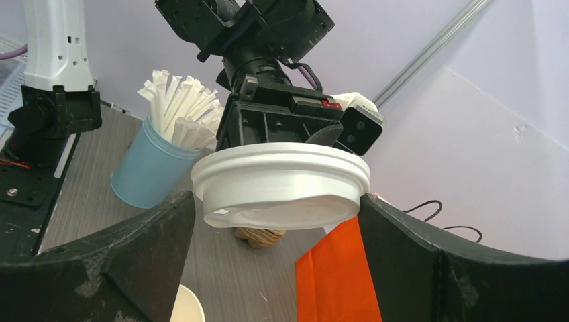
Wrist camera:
> sideways offset the lid located at (283, 186) vs gripper
In millimeters, please. No need to be exact. Use signs: + is right.
4
> Depth to the lid located at (283, 186), please. In millimeters, please. No need to be exact.
123
